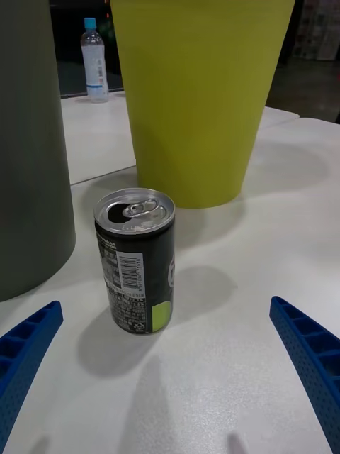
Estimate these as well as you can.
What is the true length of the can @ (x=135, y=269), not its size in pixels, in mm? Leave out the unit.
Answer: 112
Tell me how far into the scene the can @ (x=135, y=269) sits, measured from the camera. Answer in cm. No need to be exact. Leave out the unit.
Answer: 18
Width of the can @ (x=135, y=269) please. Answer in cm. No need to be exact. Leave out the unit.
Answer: 5
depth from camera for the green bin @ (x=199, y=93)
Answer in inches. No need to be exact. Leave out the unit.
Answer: 11
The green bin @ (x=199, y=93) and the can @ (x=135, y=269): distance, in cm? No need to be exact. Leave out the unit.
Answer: 20
